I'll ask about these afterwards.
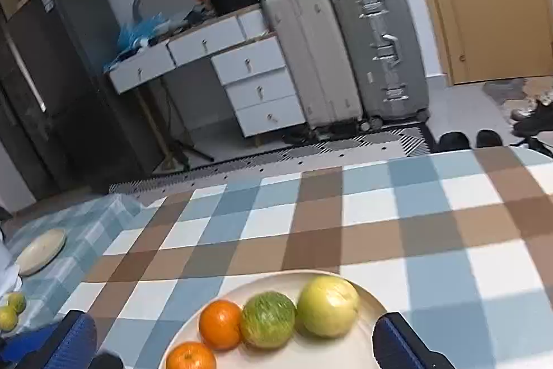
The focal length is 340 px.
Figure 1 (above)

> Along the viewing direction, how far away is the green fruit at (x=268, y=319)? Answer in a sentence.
The camera depth at the green fruit at (x=268, y=319) is 0.258 metres.
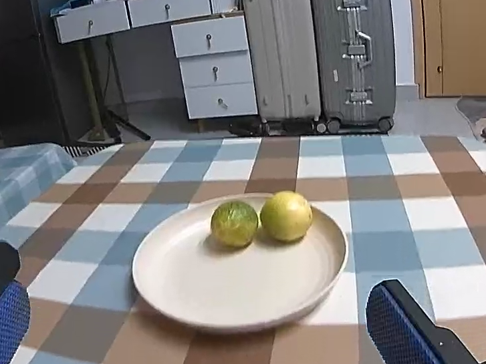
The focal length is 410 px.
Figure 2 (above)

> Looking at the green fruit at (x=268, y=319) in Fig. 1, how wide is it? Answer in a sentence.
The green fruit at (x=268, y=319) in Fig. 1 is approximately 0.043 metres in width.
